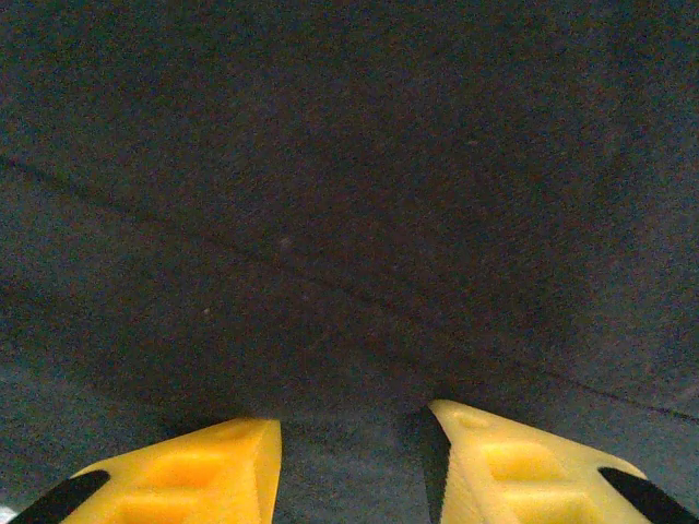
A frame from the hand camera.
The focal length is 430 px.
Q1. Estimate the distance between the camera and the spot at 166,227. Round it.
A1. 3 inches

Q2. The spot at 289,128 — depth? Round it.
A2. 3 inches

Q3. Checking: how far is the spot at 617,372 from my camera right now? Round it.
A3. 4 inches

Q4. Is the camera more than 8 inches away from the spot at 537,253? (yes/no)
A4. No

